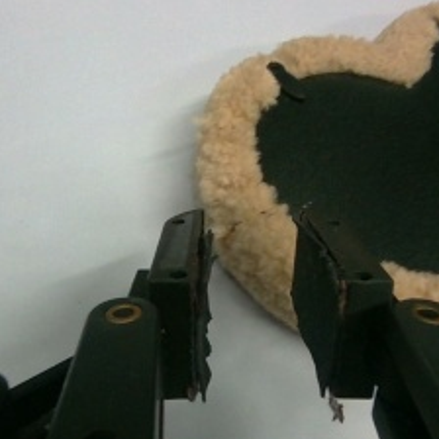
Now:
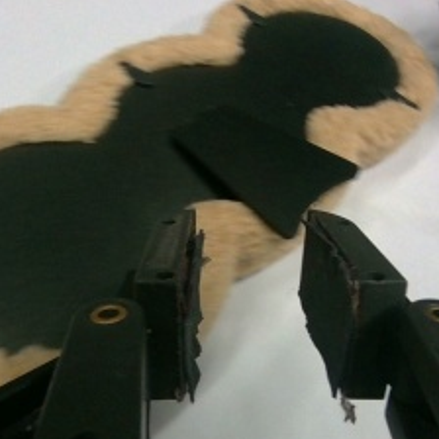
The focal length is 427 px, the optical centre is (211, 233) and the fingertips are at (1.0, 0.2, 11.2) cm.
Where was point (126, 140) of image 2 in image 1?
out of view
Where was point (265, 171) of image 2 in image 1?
out of view
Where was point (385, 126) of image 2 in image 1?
out of view
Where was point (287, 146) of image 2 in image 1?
out of view
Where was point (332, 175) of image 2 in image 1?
out of view
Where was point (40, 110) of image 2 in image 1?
[365, 44]
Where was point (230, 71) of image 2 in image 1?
out of view
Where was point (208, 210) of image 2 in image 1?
out of view
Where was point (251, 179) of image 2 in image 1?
out of view
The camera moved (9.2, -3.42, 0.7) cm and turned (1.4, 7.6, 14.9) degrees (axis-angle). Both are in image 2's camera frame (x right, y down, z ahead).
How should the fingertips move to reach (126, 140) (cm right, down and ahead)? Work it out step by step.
Match in image 1: out of view, so can't triangulate
Estimated depth ~ 18.2 cm
Right of the camera = (x - centre x) * depth / focal length = (126 - 211) * 18.2 / 427 = -3.6 cm
Down from the camera = (y - centre y) * depth / focal length = (140 - 233) * 18.2 / 427 = -4.0 cm
Offset = (right, down, depth) - fingertips = (-3.6, -4.0, 18.2) - (1.0, 0.2, 11.2) = (-4.6, -4.2, 7.0) cm
Between the fingers? no
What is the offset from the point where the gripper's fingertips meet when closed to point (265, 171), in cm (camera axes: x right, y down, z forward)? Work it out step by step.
Match in image 1: out of view, so can't triangulate
Estimated depth ~ 17.4 cm
Right of the camera = (x - centre x) * depth / focal length = (265 - 211) * 17.4 / 427 = 2.2 cm
Down from the camera = (y - centre y) * depth / focal length = (171 - 233) * 17.4 / 427 = -2.5 cm
Offset = (right, down, depth) - fingertips = (2.2, -2.5, 17.4) - (1.0, 0.2, 11.2) = (1.2, -2.7, 6.2) cm
Between the fingers? no
